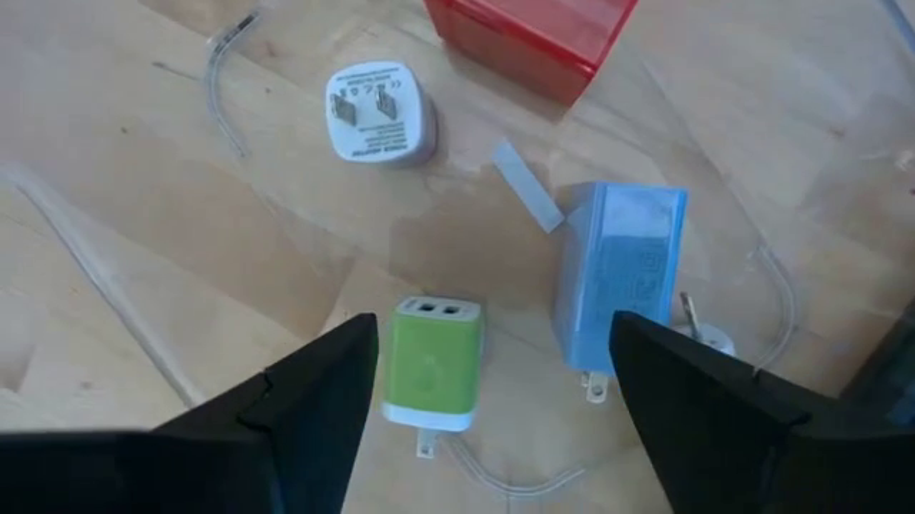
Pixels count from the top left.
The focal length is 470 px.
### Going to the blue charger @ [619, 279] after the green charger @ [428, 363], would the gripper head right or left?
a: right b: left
a: right

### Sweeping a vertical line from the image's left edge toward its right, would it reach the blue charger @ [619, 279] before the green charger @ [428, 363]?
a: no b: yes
a: no

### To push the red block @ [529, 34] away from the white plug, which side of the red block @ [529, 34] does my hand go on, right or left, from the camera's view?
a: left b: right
a: left

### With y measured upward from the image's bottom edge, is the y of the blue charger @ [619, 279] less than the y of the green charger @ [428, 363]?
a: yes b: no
b: no

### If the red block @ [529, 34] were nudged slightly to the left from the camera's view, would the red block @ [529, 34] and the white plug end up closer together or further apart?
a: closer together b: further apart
a: closer together

